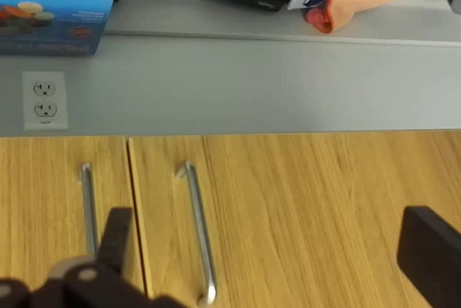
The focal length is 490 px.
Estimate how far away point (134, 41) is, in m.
0.90
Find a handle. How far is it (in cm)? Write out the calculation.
Position in the image: (188, 167)
Endpoints: (185, 160), (208, 306)
Size in the image = √((208 - 185)² + (306 - 160)²) = 148 px
Real size ≈ 10.6 cm
Depth = focal length · real size / size in the image = 490 · 10.6 / 148 = 35.1 cm
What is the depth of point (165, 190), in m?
0.39
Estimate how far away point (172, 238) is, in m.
0.37
